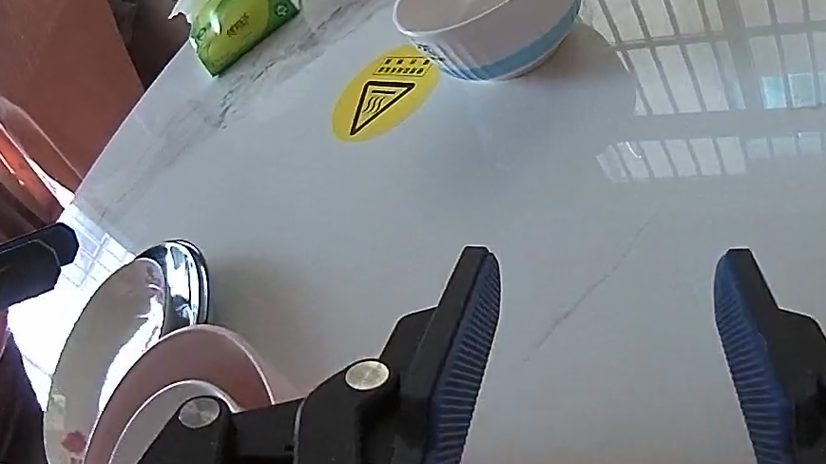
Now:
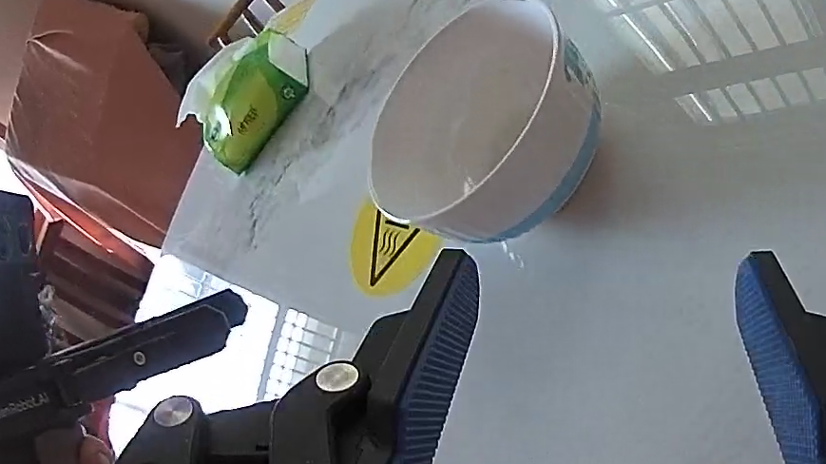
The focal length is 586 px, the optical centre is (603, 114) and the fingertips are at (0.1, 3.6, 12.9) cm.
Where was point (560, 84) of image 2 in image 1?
out of view
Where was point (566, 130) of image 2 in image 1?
[555, 0]
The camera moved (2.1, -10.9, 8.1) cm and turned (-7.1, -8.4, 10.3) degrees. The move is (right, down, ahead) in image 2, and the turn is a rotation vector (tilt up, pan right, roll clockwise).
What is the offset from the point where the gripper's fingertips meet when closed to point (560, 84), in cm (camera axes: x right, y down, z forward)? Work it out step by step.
Same point in image 1: out of view, so can't triangulate
Depth by eye: about 21.3 cm
Right of the camera = (x - centre x) * depth / focal length = (560 - 603) * 21.3 / 586 = -1.6 cm
Down from the camera = (y - centre y) * depth / focal length = (84 - 114) * 21.3 / 586 = -1.1 cm
From the fingertips = (right, down, depth) - fingertips = (-1.6, -1.1, 21.3) - (0.1, 3.6, 12.9) = (-1.7, -4.7, 8.4) cm
Between the fingers? no
